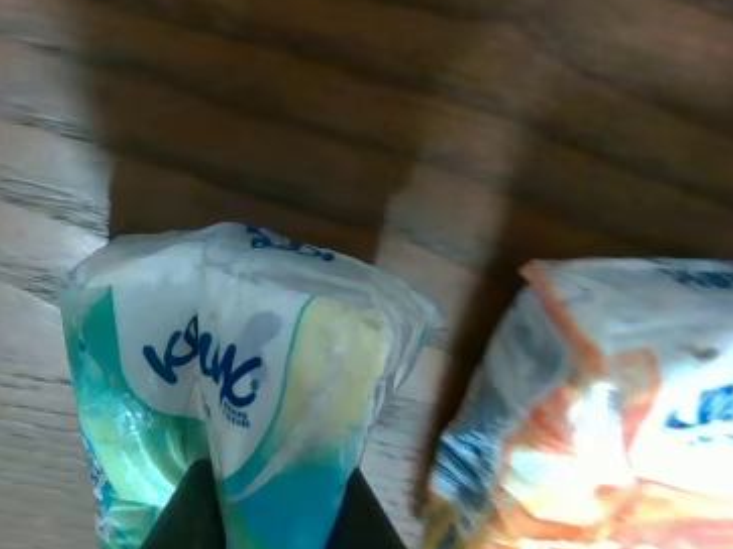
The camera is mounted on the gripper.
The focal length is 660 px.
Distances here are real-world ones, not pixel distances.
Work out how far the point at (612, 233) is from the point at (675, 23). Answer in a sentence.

The point at (612, 233) and the point at (675, 23) sit about 3.0 centimeters from each other.

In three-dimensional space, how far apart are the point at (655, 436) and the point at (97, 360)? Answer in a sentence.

The straight-line distance between the point at (655, 436) and the point at (97, 360) is 7.1 centimeters.

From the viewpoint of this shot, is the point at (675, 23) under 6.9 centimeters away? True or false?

False.

